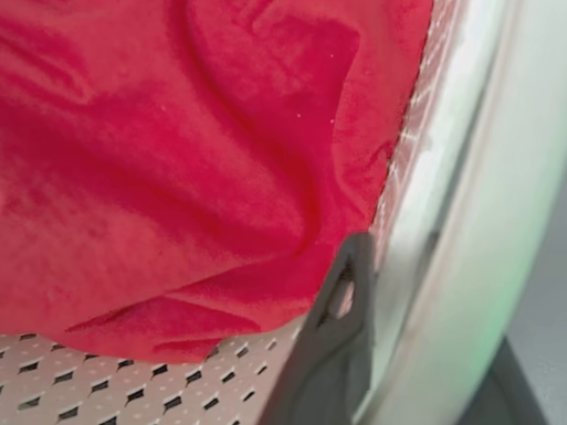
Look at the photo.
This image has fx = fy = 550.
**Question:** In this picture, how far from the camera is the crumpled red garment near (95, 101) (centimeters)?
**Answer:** 19 centimetres

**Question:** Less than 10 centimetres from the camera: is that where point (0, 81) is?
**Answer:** no

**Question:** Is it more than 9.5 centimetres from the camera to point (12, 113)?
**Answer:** yes

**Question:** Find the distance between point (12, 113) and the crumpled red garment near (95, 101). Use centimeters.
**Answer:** 3 centimetres

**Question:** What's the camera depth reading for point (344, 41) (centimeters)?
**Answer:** 18 centimetres

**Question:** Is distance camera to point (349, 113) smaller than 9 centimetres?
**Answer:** no

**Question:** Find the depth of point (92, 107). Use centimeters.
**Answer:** 19 centimetres

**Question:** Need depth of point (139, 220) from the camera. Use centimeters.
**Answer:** 18 centimetres

